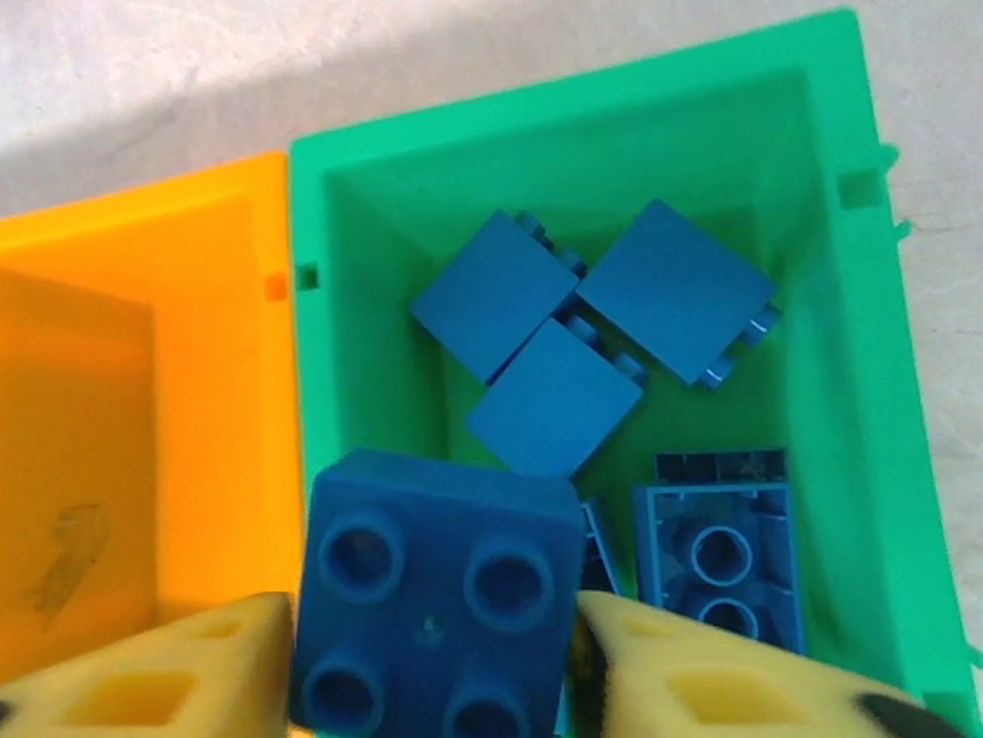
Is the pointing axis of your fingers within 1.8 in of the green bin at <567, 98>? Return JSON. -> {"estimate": false}
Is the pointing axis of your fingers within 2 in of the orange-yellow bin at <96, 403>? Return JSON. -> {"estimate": false}
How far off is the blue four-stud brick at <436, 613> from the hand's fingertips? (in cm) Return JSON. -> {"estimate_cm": 1.6}
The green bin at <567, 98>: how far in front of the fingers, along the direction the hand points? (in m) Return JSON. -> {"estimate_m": 0.085}
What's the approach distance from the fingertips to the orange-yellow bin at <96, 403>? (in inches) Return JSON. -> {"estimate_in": 5.7}
